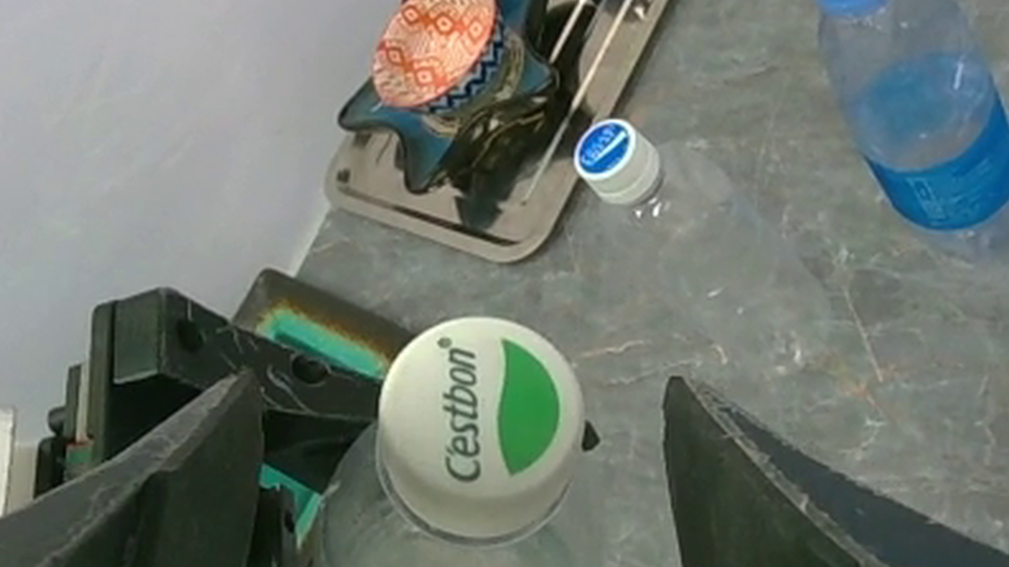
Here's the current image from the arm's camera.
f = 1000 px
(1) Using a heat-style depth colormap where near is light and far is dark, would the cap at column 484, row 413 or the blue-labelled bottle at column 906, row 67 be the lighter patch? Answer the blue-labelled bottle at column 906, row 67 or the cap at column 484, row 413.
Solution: the cap
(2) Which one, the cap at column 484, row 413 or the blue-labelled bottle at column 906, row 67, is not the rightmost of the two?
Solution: the cap
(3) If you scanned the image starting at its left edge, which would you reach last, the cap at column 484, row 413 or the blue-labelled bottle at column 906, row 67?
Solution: the blue-labelled bottle
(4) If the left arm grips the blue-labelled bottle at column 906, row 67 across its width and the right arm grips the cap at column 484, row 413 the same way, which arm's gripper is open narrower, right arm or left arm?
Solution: right arm
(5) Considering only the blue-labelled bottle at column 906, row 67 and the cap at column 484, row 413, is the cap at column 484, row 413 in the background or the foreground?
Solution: the foreground
